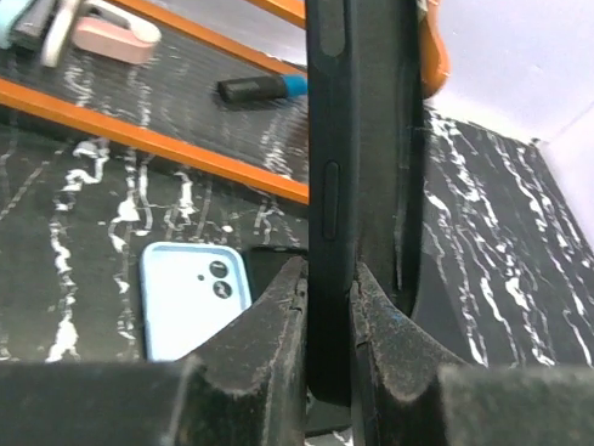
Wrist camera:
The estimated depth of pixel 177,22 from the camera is 54.1 cm.
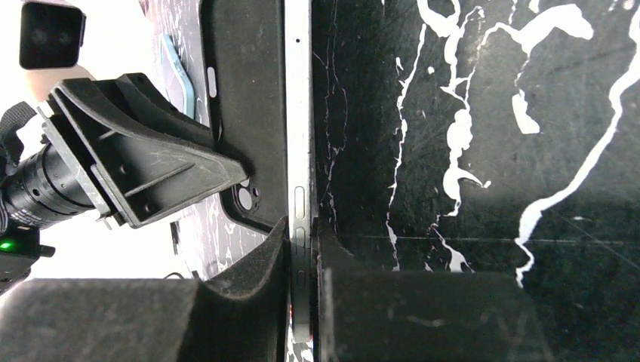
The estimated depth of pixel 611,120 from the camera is 6.9 cm.
